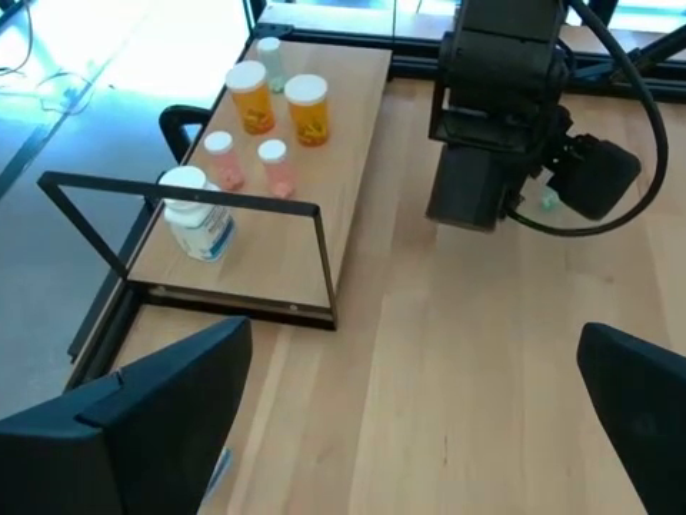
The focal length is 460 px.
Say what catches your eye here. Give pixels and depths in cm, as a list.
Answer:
- table [405, 428]: 39.7 cm
- white bottle [199, 215]: 40.3 cm

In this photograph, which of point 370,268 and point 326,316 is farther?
point 370,268

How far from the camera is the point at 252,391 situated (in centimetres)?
42.6

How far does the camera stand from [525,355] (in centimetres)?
42.5

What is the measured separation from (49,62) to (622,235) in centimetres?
249.8

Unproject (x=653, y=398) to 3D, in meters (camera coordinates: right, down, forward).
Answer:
(0.055, 0.025, 0.077)

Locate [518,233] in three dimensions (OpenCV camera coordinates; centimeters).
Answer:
(19.6, -2.6, 50.4)

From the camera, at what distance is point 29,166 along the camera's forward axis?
1814mm

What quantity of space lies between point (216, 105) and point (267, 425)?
394 mm

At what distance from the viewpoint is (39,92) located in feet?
6.754

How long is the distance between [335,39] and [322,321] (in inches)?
18.13

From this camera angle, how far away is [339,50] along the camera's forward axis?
2.078ft

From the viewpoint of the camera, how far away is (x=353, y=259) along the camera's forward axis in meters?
0.498

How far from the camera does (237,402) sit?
0.100 m

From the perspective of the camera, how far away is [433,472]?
1.233ft

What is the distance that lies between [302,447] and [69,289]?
4.550 feet

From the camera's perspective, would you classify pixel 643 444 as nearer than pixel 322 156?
Yes

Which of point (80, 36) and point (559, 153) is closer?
point (559, 153)
